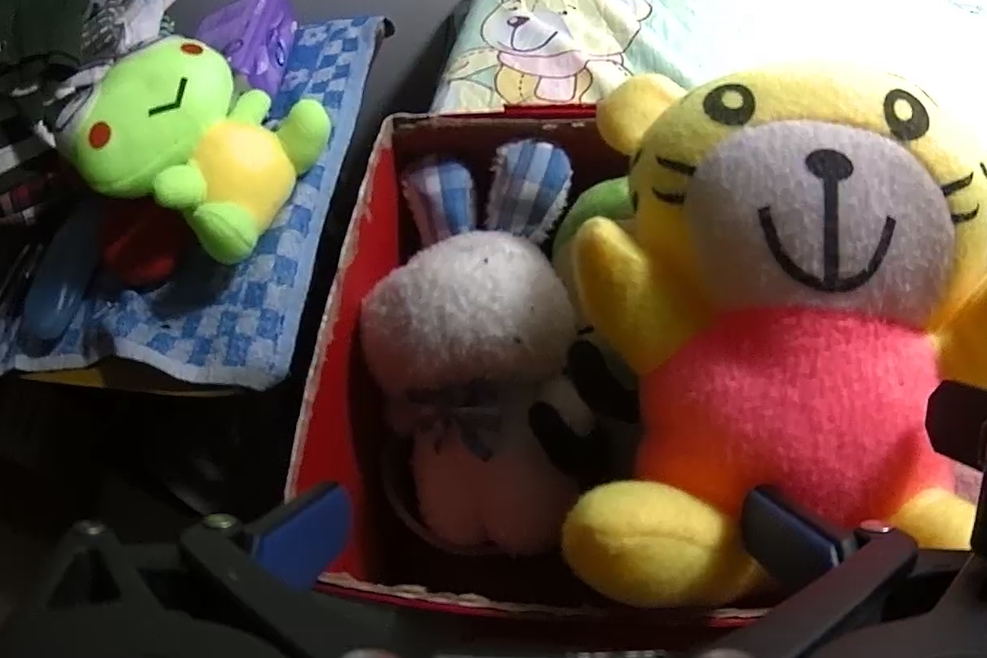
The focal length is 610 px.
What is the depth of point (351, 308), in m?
0.205
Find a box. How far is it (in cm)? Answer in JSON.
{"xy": [368, 255], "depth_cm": 21.9}
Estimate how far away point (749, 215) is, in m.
0.144
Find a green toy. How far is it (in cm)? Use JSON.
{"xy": [159, 130], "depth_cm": 31.1}
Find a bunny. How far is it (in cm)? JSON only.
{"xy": [467, 333], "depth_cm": 19.0}
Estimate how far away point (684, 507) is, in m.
0.139
